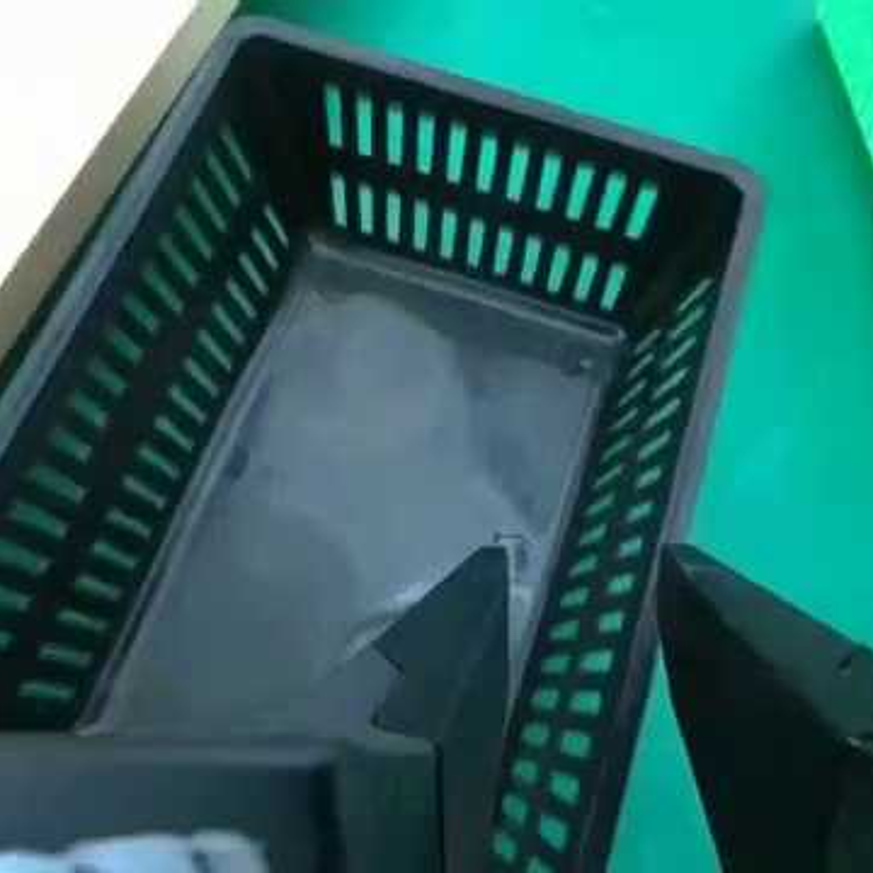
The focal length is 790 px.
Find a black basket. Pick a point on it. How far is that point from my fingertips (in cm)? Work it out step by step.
Where the fingertips would meet: at (582, 574), depth ~ 10.9 cm
Black basket: at (352, 185), depth ~ 17.0 cm
Forward = object depth - fingertip depth = 17.0 - 10.9 = 6.1 cm
Right of the fingertips ~ -4.4 cm
Down from the fingertips ~ -7.4 cm
Distance = sqrt(forward**2 + right**2 + down**2) = sqrt(6.1**2 + (-4.4)**2 + (-7.4)**2) = 10.6 cm
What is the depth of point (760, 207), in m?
0.135
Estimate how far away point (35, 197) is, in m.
0.151
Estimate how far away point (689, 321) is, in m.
0.145
